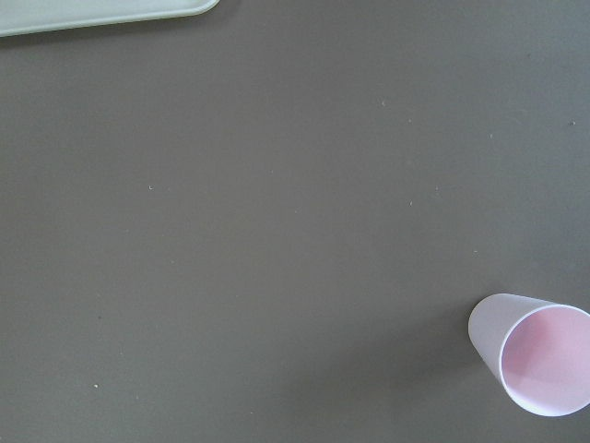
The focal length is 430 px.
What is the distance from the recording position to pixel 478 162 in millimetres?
358

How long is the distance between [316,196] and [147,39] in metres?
0.192

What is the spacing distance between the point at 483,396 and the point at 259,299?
0.211 meters

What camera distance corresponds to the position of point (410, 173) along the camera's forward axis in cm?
35.9

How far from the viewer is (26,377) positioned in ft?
1.233

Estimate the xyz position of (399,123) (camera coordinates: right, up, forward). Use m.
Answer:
(0.087, 0.084, 0.357)

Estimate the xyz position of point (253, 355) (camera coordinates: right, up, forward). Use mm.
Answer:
(-37, -114, 371)

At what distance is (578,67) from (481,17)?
0.091 metres

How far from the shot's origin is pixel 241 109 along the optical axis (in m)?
0.359

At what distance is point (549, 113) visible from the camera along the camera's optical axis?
35.5 centimetres

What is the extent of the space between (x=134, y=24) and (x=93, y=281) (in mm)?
220

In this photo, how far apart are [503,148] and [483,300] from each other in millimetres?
129

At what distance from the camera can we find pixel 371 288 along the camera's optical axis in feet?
1.200

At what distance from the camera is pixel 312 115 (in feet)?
1.175

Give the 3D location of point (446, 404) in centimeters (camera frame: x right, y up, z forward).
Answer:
(13.1, -15.6, 37.0)

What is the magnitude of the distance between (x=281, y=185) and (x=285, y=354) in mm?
145

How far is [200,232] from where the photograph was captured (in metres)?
0.365

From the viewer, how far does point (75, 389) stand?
0.376m
